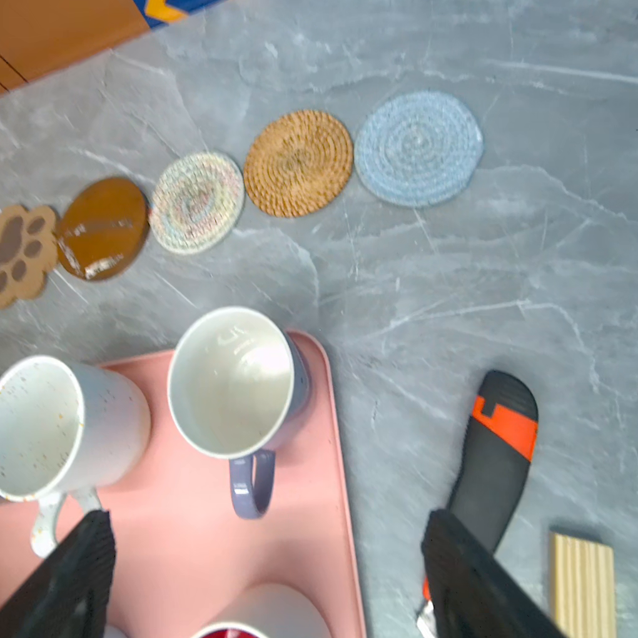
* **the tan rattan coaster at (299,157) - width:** 11 centimetres
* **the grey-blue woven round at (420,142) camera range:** 36 centimetres
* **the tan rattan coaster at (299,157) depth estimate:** 40 centimetres
